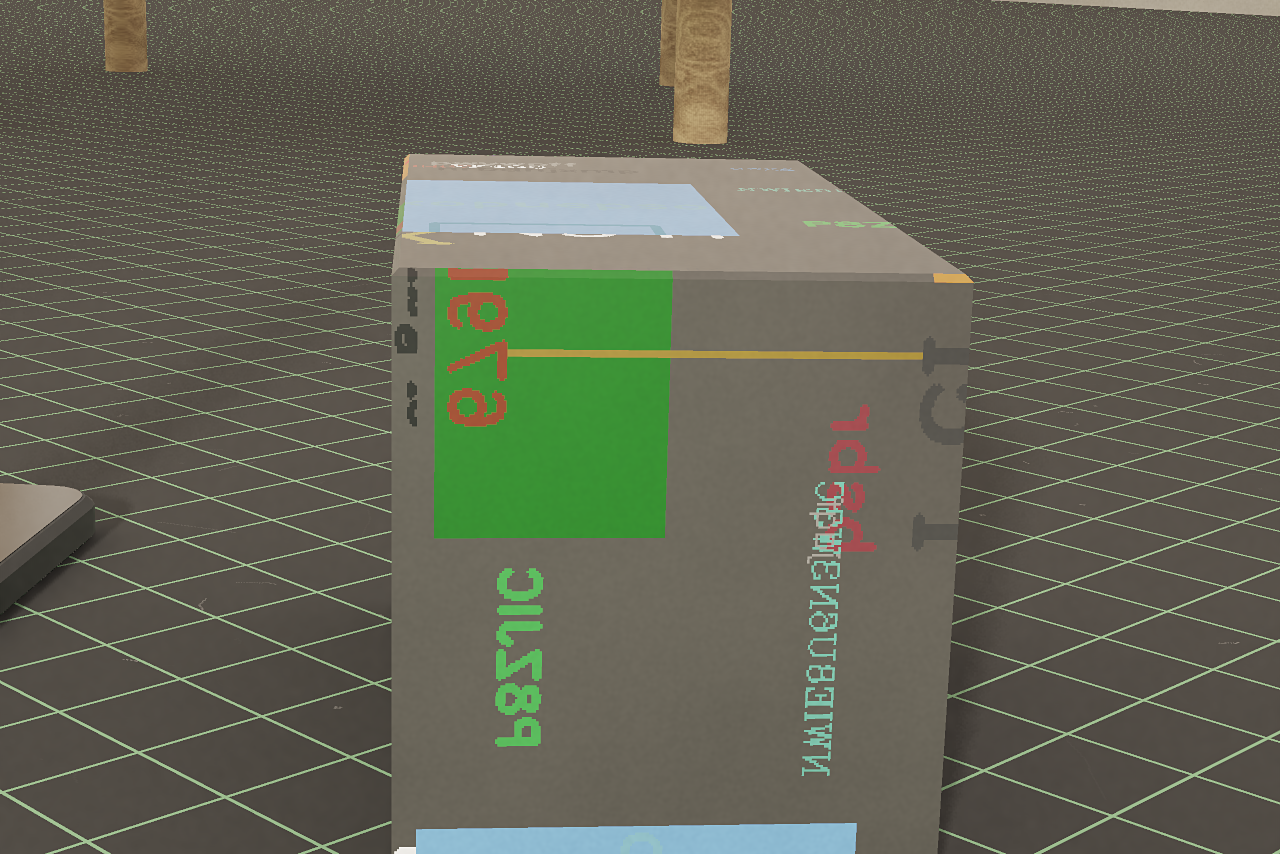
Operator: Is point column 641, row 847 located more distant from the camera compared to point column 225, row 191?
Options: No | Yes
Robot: No
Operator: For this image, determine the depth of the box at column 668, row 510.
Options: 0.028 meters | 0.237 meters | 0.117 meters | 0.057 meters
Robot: 0.237 meters
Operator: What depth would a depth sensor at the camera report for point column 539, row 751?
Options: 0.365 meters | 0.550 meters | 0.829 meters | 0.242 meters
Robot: 0.242 meters
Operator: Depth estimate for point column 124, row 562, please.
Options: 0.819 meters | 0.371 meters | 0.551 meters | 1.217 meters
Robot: 0.371 meters
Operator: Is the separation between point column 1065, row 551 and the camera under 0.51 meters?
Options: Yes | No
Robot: Yes
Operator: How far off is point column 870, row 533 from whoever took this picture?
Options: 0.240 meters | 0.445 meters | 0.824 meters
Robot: 0.240 meters
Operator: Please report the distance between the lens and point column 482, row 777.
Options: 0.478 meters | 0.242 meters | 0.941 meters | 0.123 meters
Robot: 0.242 meters
